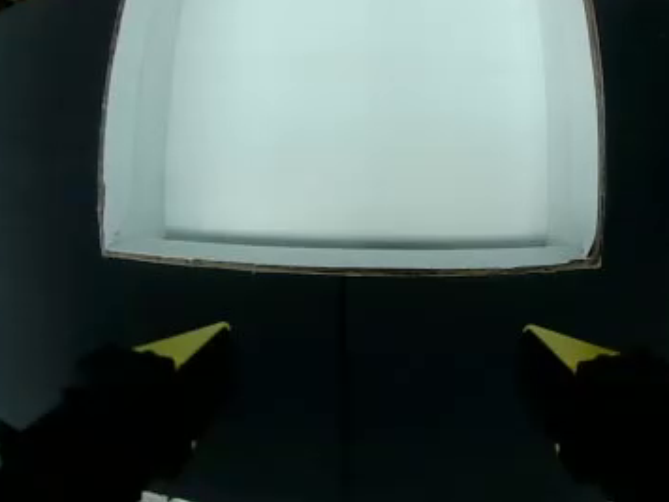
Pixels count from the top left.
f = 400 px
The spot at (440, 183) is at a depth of 33.6 cm.
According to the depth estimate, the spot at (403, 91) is 32.6 cm from the camera.
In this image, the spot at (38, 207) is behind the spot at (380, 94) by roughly 6.4 cm.
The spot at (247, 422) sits 40.2 cm from the camera.
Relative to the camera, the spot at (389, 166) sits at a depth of 33.9 cm.
